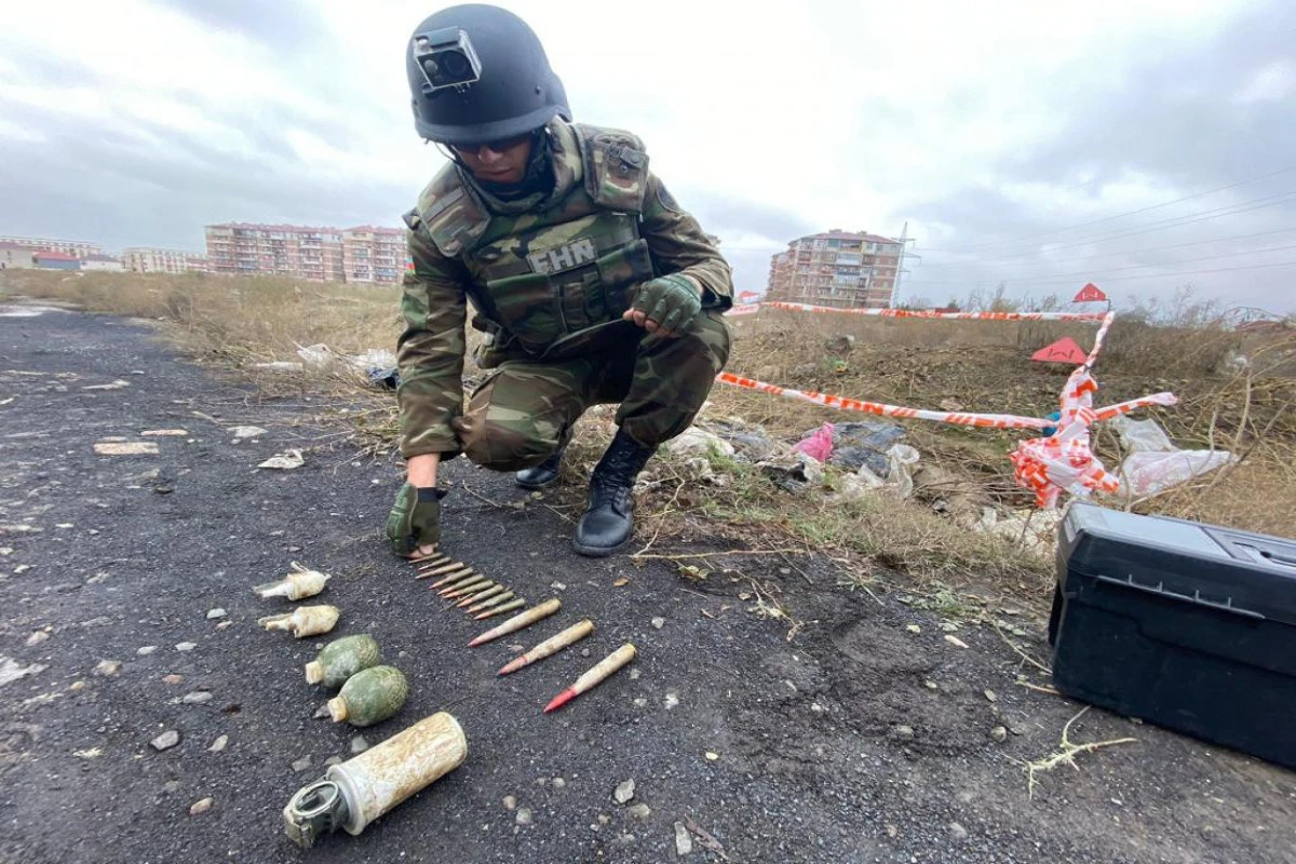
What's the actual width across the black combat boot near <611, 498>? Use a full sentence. To grasp the black combat boot near <611, 498>, the gripper must open about 9cm.
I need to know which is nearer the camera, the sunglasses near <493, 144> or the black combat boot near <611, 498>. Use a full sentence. Between the sunglasses near <493, 144> and the black combat boot near <611, 498>, the lens is nearest to the sunglasses.
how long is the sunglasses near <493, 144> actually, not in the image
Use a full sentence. The span of the sunglasses near <493, 144> along its longest direction is 14cm.
